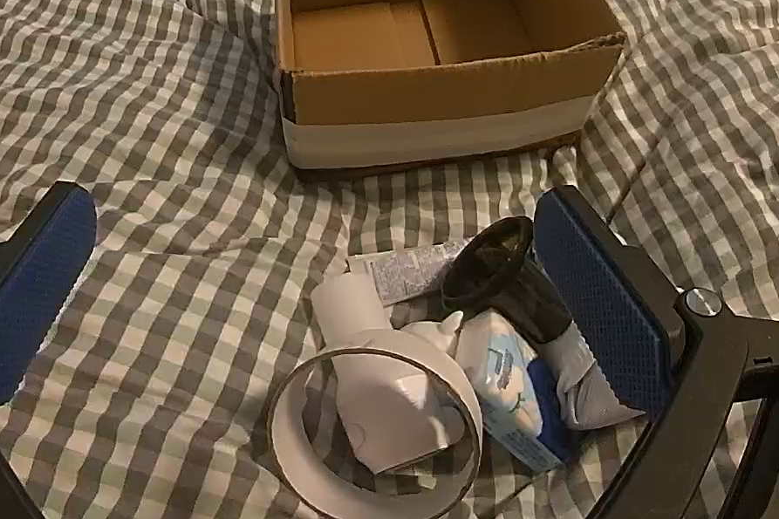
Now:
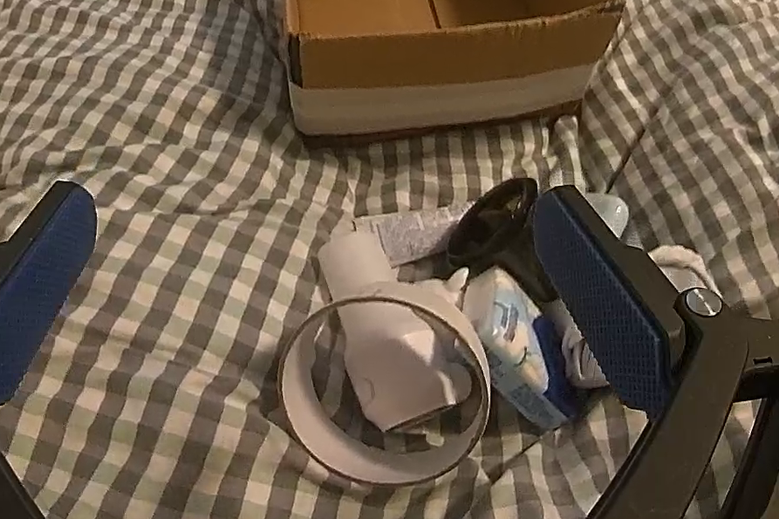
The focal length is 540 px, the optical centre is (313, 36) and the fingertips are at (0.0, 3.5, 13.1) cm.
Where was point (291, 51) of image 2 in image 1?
[284, 87]
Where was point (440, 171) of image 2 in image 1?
[437, 206]
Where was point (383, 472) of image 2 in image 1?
[374, 515]
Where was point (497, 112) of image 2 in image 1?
[495, 146]
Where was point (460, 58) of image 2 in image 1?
[457, 93]
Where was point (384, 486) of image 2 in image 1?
out of view
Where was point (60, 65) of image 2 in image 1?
[51, 97]
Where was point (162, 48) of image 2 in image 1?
[154, 79]
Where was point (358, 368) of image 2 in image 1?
[349, 414]
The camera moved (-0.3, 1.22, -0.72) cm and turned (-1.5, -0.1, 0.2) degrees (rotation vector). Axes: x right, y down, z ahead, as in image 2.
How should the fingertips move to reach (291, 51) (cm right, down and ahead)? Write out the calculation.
Same point in image 1: (284, 87)
Lens distortion: small
Without the rotation = (284, 87) rotated by (1.5, 0.1, -0.2) degrees = (285, 73)
Parallax in y = 73 - 51 = 22 px
Pixels from centre = 73 - 36 = 37 px
Depth = (focal length × move down - pixels from centre × move ahead) / parallax = (540 × 1.22 - 37 × (-0.72)) / 22 = (658.8 - (-26.64)) / 22 = 685.44 / 22 = 31.2 cm
Right of the camera = (x - centre x) × depth / focal length = (291 - 313) × 31.2 / 540 = -1.3 cm
Down from the camera = (y - centre y) × depth / focal length = (51 - 36) × 31.2 / 540 = 0.9 cm
Offset = (right, down, depth) - fingertips = (-1.3, 0.9, 31.2) - (0.0, 3.5, 13.1) = (-1.3, -2.6, 18.1) cm
If I closed now, would that point be between the fingertips? no
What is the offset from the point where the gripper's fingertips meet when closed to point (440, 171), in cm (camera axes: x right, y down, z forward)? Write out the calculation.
Same point in image 1: (437, 206)
Lens distortion: too large to triangulate
Depth by eye ≈ 33.9 cm
Right of the camera ≈ 8.3 cm
Down from the camera ≈ 8.8 cm
Offset = (right, down, depth) - fingertips = (8.3, 8.8, 33.9) - (0.0, 3.5, 13.1) = (8.3, 5.3, 20.8) cm
If I closed now, would that point be between the fingertips? no
